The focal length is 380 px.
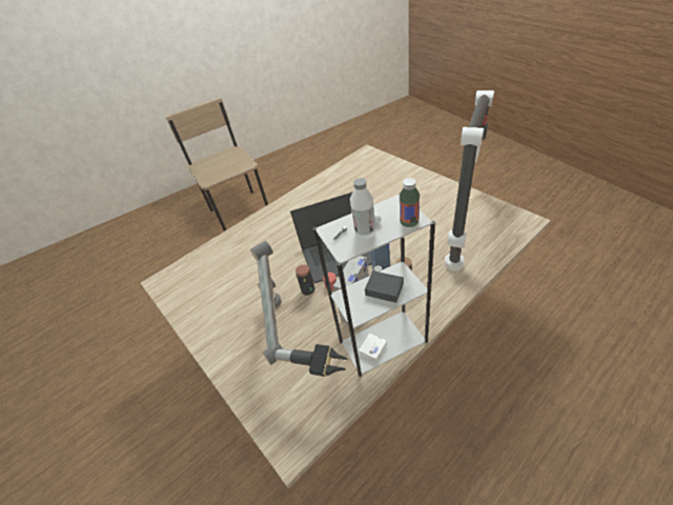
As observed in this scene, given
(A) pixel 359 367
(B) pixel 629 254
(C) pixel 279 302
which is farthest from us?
(B) pixel 629 254

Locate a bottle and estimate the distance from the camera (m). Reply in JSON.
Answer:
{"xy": [409, 204], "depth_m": 0.946}

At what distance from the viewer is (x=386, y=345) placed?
1404 millimetres

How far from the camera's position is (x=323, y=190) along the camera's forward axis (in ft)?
7.057

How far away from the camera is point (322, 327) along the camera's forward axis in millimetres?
1503

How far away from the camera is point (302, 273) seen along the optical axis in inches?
60.52

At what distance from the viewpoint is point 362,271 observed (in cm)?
142.5

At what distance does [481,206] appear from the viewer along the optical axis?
188.0 centimetres

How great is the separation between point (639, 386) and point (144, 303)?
2872 millimetres

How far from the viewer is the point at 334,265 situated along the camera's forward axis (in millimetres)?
1714

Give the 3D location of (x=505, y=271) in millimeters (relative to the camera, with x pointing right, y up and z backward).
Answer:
(1054, -122, -2393)

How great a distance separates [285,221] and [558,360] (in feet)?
5.149

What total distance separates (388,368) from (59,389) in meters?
2.031

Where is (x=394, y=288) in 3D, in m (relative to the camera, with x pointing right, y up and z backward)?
(0.180, -0.112, -1.180)

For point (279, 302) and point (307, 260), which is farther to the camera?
point (307, 260)

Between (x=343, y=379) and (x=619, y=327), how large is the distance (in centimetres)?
163.1

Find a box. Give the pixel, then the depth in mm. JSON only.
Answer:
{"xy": [384, 286], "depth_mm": 1191}

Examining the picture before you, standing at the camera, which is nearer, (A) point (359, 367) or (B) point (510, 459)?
(A) point (359, 367)

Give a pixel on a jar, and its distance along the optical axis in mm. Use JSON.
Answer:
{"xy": [305, 280], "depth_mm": 1555}

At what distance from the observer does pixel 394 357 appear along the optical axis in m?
1.370
